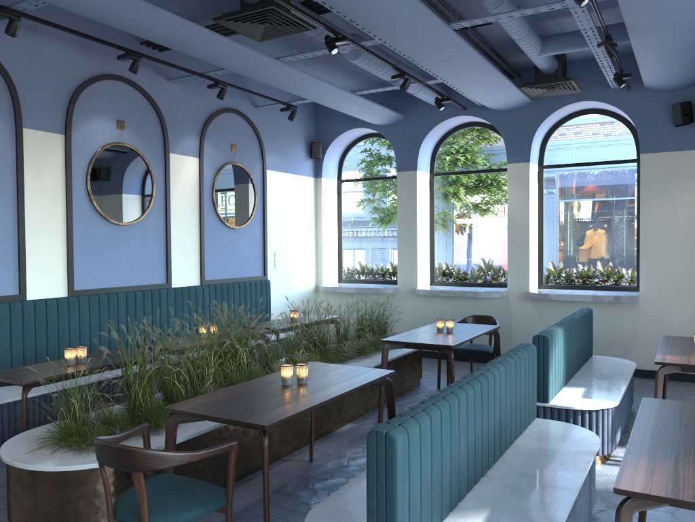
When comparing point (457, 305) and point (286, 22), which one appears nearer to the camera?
point (286, 22)

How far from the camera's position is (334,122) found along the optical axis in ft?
30.5

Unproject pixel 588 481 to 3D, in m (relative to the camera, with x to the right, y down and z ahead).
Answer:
(1.33, 1.22, 3.32)

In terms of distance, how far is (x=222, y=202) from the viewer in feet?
24.9

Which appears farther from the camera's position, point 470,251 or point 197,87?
point 470,251

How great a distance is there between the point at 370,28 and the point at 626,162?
4376mm

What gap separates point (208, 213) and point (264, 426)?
192 inches

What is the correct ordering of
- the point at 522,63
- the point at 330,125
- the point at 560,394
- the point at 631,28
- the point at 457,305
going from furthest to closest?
the point at 330,125 → the point at 457,305 → the point at 522,63 → the point at 631,28 → the point at 560,394

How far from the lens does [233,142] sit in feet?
25.5

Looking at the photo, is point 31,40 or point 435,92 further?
point 435,92

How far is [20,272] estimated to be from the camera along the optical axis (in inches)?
209

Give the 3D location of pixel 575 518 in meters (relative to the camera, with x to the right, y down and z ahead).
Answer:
(1.12, 1.27, 2.97)

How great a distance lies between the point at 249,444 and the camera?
166 inches

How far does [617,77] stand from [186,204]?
497 centimetres

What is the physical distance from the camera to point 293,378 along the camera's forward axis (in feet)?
12.8

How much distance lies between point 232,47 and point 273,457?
3.59m

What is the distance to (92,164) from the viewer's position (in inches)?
234

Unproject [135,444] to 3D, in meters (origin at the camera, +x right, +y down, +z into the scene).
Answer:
(-1.23, 1.06, 3.49)

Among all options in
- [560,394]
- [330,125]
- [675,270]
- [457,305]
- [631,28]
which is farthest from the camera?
[330,125]

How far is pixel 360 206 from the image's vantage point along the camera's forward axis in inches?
381

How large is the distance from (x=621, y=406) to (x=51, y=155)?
5.44 meters

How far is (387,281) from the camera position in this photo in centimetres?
944

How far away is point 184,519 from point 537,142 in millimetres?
6847
